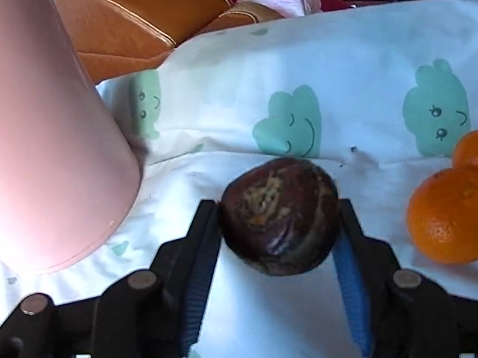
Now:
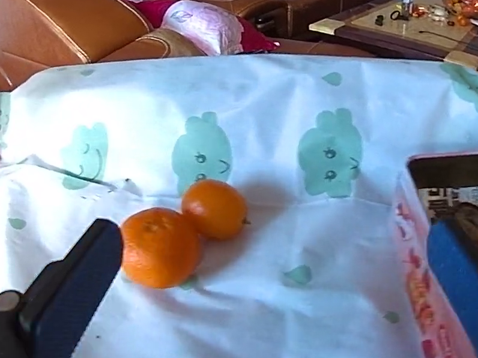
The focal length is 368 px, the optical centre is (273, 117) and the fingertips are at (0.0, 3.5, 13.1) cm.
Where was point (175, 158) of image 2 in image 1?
[407, 116]
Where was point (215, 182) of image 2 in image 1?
out of view
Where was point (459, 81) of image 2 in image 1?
out of view
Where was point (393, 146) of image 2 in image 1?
out of view
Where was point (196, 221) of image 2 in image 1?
out of view
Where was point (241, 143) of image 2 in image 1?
[477, 90]
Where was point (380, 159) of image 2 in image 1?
out of view
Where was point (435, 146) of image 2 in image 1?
out of view
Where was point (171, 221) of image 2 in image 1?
out of view
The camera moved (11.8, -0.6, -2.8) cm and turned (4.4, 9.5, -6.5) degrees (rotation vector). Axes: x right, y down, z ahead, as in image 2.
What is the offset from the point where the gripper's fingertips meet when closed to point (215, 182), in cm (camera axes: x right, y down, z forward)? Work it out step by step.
In image 1: out of view, so can't triangulate
Depth ≈ 21.7 cm
Right of the camera = (x - centre x) · depth / focal length = (215 - 273) · 21.7 / 368 = -3.4 cm
Down from the camera = (y - centre y) · depth / focal length = (182 - 117) · 21.7 / 368 = 3.8 cm
From the fingertips = (right, down, depth) - fingertips = (-3.4, 3.8, 21.7) - (0.0, 3.5, 13.1) = (-3.4, 0.3, 8.6) cm
Would closing now pinch that exact spot? no
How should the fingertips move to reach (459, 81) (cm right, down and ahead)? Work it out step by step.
In image 1: out of view, so can't triangulate
Depth ≈ 25.4 cm
Right of the camera ≈ 14.2 cm
Down from the camera ≈ -2.8 cm
From the fingertips = (right, down, depth) - fingertips = (14.2, -2.8, 25.4) - (0.0, 3.5, 13.1) = (14.2, -6.3, 12.3) cm
Would closing now pinch that exact spot? no
